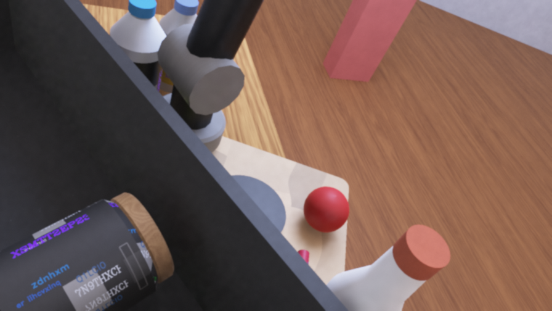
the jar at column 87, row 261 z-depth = 11.8 inches.
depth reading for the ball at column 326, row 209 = 19.8 inches.
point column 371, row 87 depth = 83.6 inches.
